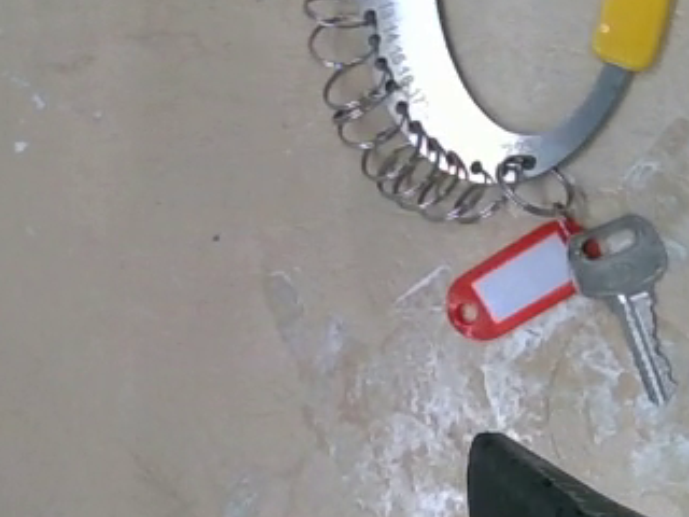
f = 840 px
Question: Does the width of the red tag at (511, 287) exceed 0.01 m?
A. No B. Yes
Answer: B.

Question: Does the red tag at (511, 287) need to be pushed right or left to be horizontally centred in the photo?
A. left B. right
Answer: A.

